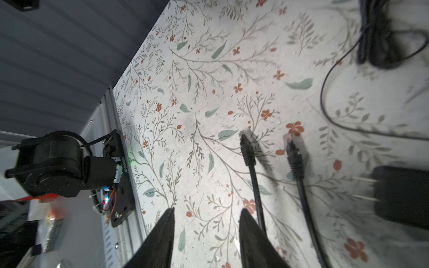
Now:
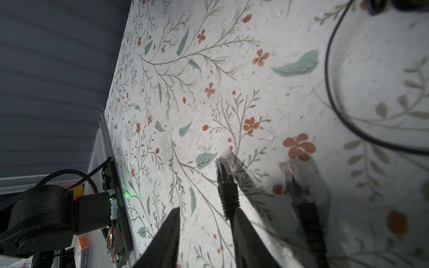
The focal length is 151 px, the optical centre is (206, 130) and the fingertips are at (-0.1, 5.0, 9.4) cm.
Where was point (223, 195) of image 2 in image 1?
[245, 151]
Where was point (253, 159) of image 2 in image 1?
[264, 134]
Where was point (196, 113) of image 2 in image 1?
[223, 102]
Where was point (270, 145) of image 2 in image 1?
[277, 127]
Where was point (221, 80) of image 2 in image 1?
[248, 83]
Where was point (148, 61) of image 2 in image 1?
[180, 56]
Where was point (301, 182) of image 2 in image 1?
[295, 144]
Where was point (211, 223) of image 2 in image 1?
[225, 177]
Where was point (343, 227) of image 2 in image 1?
[313, 169]
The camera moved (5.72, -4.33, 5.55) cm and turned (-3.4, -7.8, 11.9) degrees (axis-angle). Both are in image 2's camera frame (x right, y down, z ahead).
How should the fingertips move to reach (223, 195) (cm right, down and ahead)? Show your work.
In image 1: (245, 151)
Lens distortion: small
Without the rotation = (245, 151) rotated by (3.4, 7.8, -11.9) degrees = (270, 132)
Shift in y = 132 − 195 = -63 px
Pixels from centre = 132 − 130 = 2 px
Depth = (focal length × move down − pixels from centre × move ahead) ÷ shift = (151 × (-4.33) − 2 × 5.55) ÷ (-63) = (-653.83 − 11.1) ÷ (-63) = -664.93 ÷ (-63) = 10.6 cm
Right of the camera ≈ 1.1 cm
Down from the camera ≈ 4.3 cm
From the fingertips = (right, down, depth) − fingertips = (1.1, 4.3, 10.6) − (-0.1, 5.0, 9.4) = (1.2, -0.7, 1.2) cm
Between the fingers? maybe
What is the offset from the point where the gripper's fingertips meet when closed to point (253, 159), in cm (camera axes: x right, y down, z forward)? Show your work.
In image 1: (264, 134)
Lens distortion: small
Without the rotation = (264, 134) rotated by (3.4, 7.8, -11.9) degrees = (288, 110)
Shift in y = 110 − 159 = -49 px
Pixels from centre = 110 − 130 = -20 px
Depth = (focal length × move down − pixels from centre × move ahead) ÷ shift = (151 × (-4.33) − (-20) × 5.55) ÷ (-49) = (-653.83 − (-111)) ÷ (-49) = -542.83 ÷ (-49) = 11.1 cm
Right of the camera = (x − centre x) × depth ÷ focal length = (253 − 206) × 11.1 ÷ 151 = 3.5 cm
Down from the camera = (y − centre y) × depth ÷ focal length = (159 − 130) × 11.1 ÷ 151 = 2.1 cm
From the fingertips = (right, down, depth) − fingertips = (3.5, 2.1, 11.1) − (-0.1, 5.0, 9.4) = (3.6, -2.9, 1.7) cm
Between the fingers? no
